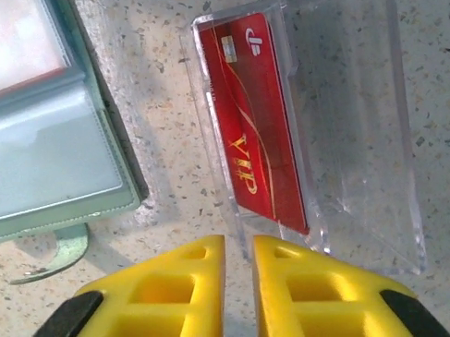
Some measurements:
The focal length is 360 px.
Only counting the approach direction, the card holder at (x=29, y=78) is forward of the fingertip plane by 10.5 cm.
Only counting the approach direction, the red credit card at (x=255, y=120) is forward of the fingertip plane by 6.6 cm.
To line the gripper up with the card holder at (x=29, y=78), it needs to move 10.6 cm left.
